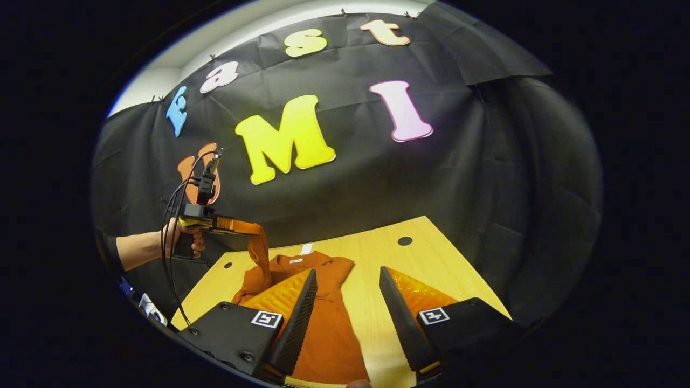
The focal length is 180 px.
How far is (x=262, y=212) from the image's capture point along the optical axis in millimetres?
700

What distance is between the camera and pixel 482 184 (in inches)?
26.49

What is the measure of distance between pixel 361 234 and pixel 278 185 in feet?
1.390

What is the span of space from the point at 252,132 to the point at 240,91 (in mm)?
281

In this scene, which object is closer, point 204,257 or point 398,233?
point 398,233

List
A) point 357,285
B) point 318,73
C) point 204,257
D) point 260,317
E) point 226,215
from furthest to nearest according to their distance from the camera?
point 204,257
point 226,215
point 318,73
point 357,285
point 260,317

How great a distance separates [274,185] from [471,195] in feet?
3.008

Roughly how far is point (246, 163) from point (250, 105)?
0.301 metres

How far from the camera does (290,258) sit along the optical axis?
0.665 m

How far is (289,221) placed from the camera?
2.370 ft

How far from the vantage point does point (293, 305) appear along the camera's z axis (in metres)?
0.083

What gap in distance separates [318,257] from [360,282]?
22.1cm

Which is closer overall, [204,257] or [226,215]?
[226,215]

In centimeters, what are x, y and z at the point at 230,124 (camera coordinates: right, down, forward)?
(-52.0, -37.9, 58.3)

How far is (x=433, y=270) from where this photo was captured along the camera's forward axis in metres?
0.420

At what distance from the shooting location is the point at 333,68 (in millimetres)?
539

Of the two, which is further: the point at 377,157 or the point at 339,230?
the point at 339,230

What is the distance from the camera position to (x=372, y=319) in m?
0.319

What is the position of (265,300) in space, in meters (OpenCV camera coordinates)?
(-0.052, 0.076, 0.086)

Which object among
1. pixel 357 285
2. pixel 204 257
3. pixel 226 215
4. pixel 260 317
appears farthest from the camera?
pixel 204 257

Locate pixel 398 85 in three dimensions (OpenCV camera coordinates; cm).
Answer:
(21.9, -53.0, 55.1)

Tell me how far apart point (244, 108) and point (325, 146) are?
441 mm

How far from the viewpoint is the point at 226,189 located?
2.172 ft
